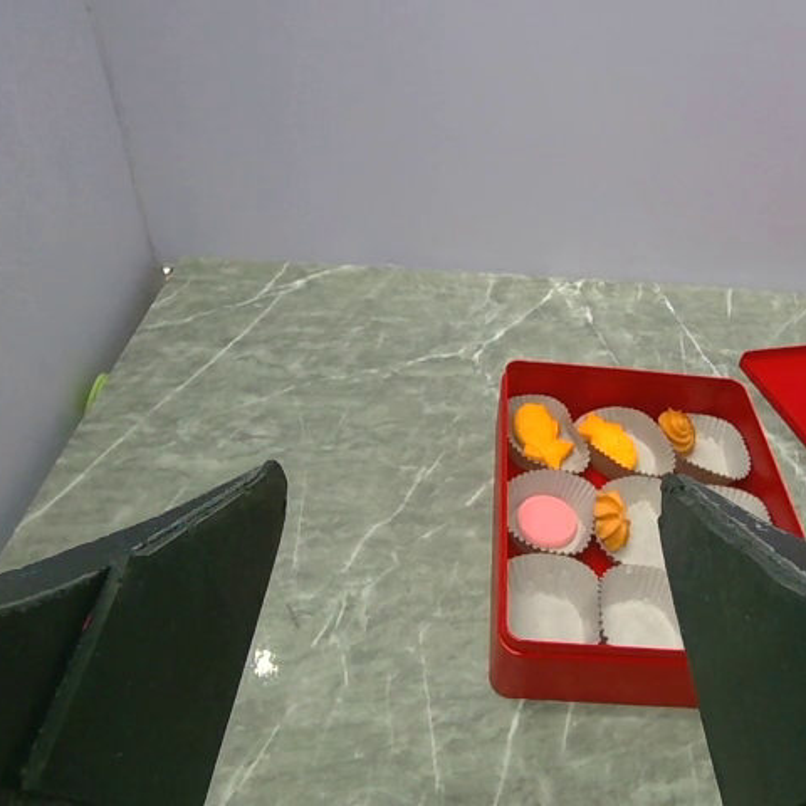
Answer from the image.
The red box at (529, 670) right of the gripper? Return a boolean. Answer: True
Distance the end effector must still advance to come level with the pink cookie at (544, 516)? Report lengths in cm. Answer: Roughly 16.6 cm ahead of the tips.
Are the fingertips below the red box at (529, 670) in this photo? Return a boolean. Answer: False.
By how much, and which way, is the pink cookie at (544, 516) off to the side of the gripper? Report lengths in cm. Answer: Something like 3.9 cm to the right.
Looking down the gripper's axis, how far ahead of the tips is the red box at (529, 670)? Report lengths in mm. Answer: 38 mm.
